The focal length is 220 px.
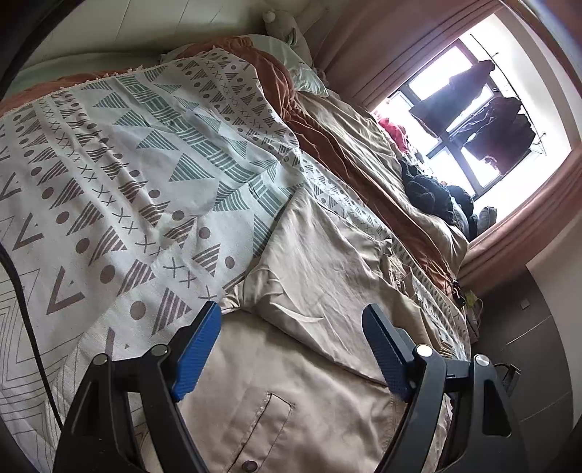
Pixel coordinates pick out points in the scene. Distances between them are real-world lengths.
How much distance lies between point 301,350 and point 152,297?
0.552 feet

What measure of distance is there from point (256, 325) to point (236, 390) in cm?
7.4

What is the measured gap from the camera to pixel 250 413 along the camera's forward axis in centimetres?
15.5

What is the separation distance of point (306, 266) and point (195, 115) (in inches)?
14.05

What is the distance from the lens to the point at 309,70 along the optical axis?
25.73 inches

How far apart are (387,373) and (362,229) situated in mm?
510

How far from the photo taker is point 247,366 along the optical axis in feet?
0.608

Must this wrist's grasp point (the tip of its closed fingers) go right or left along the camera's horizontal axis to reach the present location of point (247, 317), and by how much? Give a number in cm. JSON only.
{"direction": "left", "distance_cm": 4.3}

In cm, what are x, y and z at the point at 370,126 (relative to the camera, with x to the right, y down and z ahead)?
(45.4, -67.3, 106.9)

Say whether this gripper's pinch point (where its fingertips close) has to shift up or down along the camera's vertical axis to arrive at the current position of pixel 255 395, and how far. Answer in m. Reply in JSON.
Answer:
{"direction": "down", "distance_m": 0.100}

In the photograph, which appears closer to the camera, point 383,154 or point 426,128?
point 383,154

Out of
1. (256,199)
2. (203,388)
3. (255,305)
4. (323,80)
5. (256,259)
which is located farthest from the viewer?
(323,80)

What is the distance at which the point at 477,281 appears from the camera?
1.273 metres

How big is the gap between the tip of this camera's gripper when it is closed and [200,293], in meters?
0.109

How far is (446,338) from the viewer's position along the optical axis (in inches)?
23.34

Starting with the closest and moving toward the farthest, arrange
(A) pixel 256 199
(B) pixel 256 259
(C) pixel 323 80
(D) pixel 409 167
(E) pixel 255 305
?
(E) pixel 255 305
(B) pixel 256 259
(A) pixel 256 199
(C) pixel 323 80
(D) pixel 409 167

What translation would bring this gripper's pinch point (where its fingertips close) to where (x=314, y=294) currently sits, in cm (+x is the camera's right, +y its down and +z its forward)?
(3.5, 3.3, 18.0)

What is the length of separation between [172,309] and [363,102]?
1408mm

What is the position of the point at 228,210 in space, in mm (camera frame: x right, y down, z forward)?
(-81, -48, 288)

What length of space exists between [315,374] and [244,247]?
177 mm

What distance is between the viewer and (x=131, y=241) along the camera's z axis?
178mm

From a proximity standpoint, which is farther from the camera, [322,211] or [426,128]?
[426,128]

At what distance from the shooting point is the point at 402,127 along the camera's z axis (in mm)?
1380

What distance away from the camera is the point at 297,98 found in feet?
2.338

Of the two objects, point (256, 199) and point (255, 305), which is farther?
point (256, 199)

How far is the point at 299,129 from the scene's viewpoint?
2.049ft

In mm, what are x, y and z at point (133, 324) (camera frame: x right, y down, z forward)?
(-124, 61, 139)
